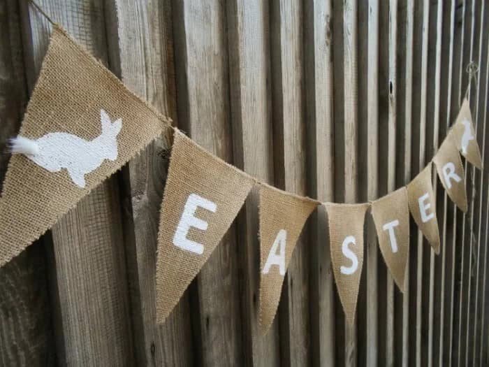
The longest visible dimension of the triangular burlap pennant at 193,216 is 19 cm.
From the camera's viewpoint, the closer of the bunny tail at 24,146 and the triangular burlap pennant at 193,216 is the bunny tail.
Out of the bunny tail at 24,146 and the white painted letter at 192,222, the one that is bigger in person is the white painted letter.
